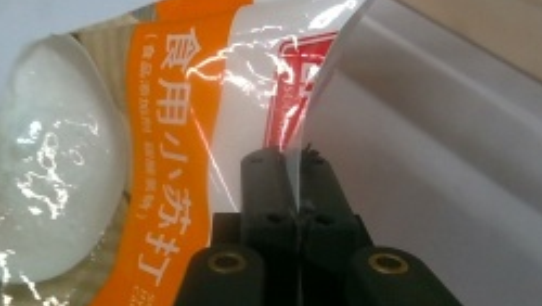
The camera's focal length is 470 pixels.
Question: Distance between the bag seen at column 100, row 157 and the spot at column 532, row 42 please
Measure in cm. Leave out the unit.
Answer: 13.7

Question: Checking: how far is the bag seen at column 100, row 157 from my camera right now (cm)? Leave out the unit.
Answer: 16.6

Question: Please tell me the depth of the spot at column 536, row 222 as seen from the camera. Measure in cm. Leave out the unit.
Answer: 13.7

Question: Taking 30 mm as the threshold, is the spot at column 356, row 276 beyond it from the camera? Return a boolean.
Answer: true

